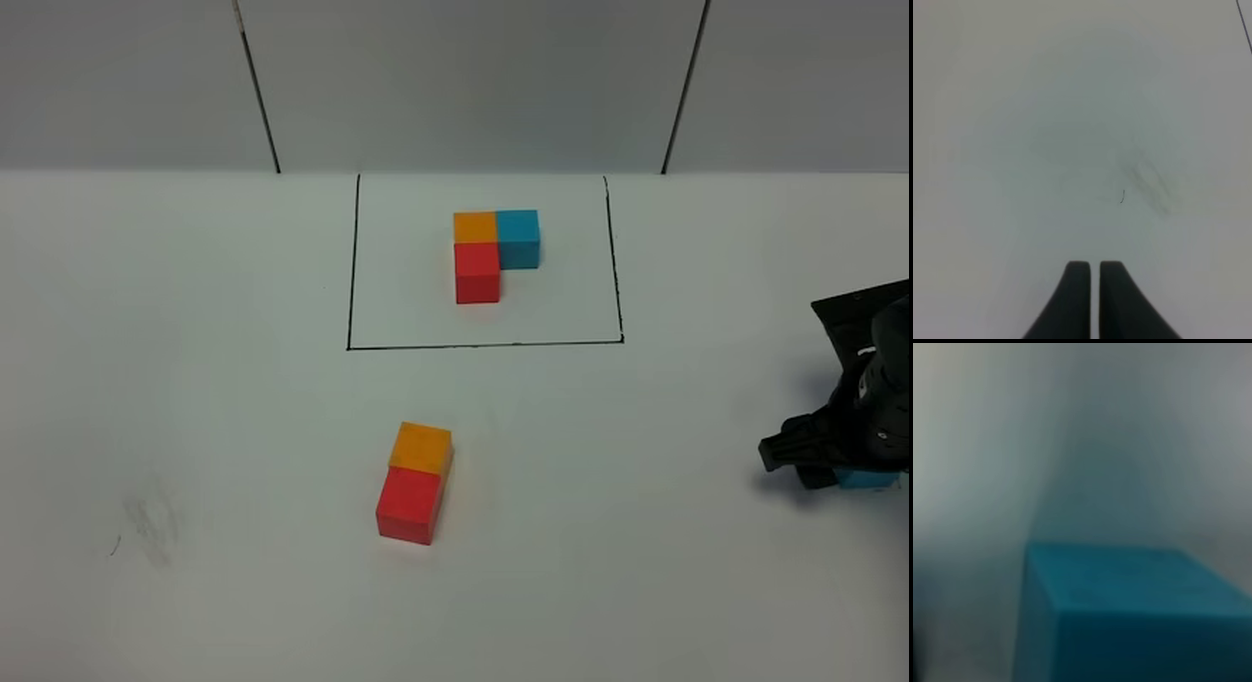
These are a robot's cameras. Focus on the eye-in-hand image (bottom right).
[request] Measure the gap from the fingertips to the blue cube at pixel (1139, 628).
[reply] ~39mm
